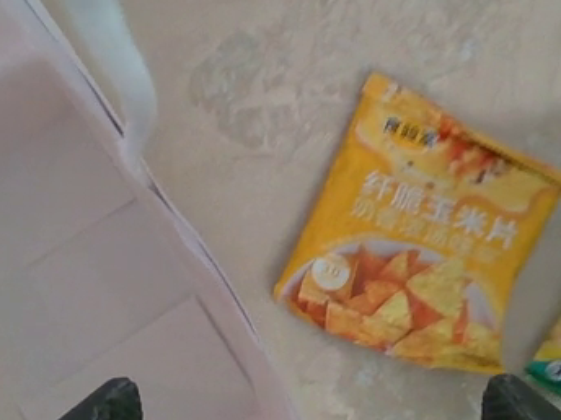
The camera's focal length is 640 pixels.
> Find out if the point at <542, 39> is farther than 20 in from the camera
(yes/no)
No.
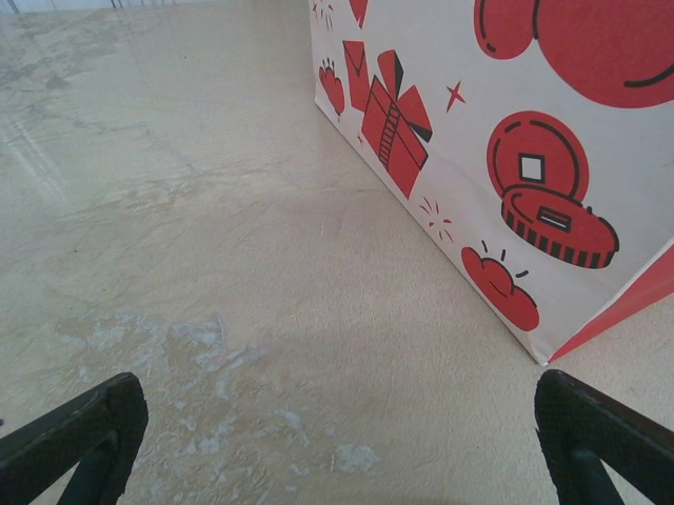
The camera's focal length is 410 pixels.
> Find out if the point at <433, 227> is farther than 4.3 in from the camera
(yes/no)
Yes.
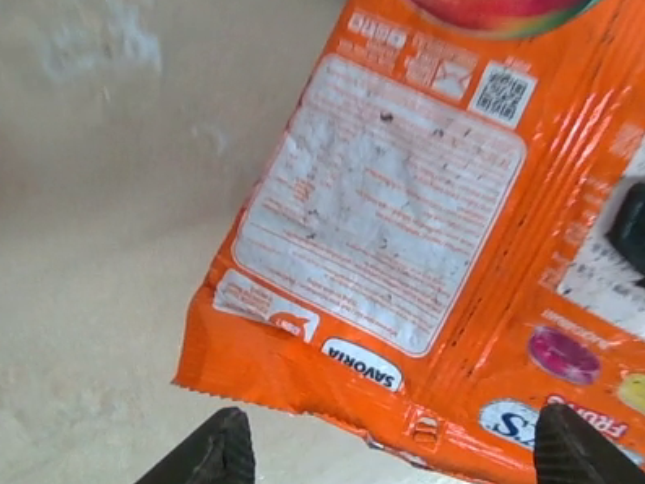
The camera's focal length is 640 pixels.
> Find out if the point at <566, 278> is farther than 8 in from the camera
(yes/no)
No.
